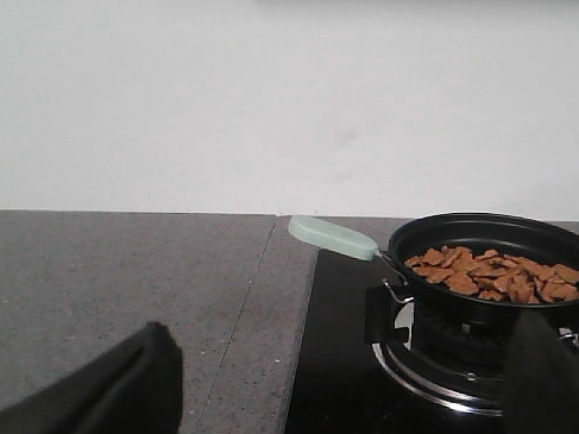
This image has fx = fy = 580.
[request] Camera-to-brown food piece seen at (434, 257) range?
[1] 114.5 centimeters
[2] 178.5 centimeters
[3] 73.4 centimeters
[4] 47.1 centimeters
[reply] 4
